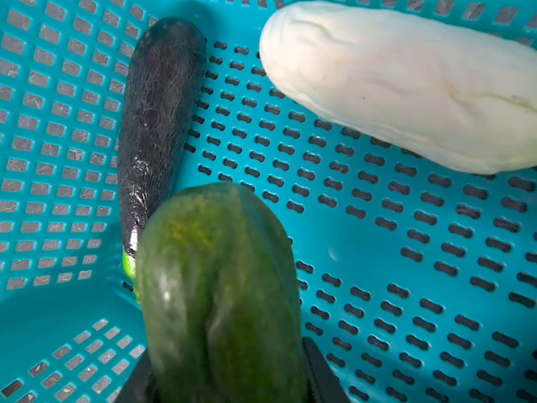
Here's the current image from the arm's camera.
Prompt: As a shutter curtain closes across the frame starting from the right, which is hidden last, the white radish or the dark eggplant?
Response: The dark eggplant.

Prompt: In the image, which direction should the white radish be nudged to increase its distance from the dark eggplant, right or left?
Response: Right.

